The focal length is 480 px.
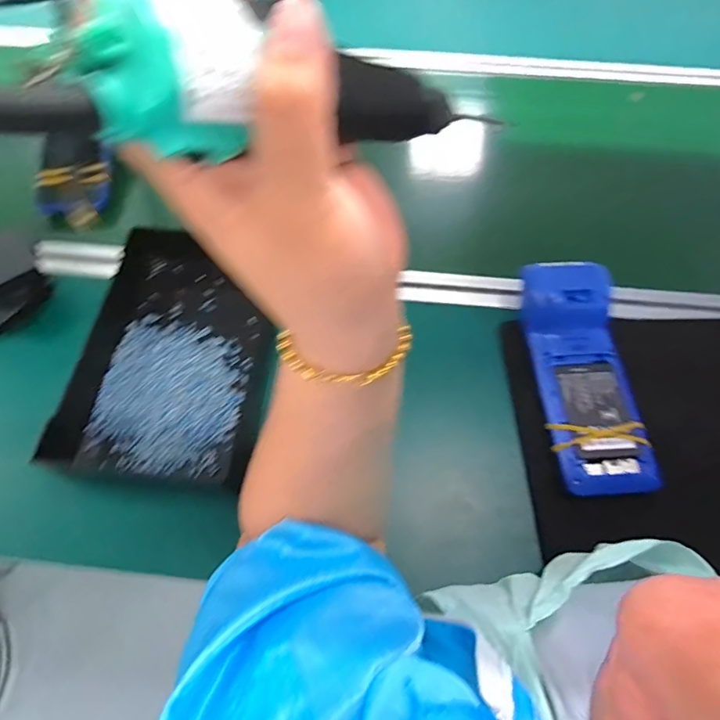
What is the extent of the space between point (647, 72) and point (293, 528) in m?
0.91

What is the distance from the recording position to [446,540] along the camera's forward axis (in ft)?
1.31

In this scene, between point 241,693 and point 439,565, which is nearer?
point 241,693

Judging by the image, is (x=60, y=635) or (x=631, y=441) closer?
(x=631, y=441)

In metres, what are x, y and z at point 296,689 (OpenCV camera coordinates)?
(-0.027, 0.139, 0.201)

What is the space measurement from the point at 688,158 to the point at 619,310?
0.36m

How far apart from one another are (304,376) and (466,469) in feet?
0.90

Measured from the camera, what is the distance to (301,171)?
0.479 feet

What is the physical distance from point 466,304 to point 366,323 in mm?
361

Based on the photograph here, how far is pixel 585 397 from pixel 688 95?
58.1 cm

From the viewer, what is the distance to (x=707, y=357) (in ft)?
1.62

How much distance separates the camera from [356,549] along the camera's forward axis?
27.2 cm

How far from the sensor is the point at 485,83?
0.91 metres

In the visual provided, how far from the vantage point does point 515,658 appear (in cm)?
24.7

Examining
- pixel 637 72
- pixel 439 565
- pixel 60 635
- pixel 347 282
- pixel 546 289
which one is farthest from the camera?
pixel 60 635

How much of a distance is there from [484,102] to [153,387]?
84.6 cm

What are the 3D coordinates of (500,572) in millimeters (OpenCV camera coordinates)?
(114, 172, 386)

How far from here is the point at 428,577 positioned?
1.227 feet

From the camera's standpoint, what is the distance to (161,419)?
0.45 m

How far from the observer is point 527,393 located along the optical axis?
45.7cm

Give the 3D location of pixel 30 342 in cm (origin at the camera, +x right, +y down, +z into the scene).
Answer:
(-36.0, -1.9, 52.1)

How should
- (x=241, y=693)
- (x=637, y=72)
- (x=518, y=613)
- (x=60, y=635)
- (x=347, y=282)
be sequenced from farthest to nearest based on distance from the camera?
(x=60, y=635) → (x=637, y=72) → (x=518, y=613) → (x=241, y=693) → (x=347, y=282)

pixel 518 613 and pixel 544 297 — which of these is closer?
pixel 518 613
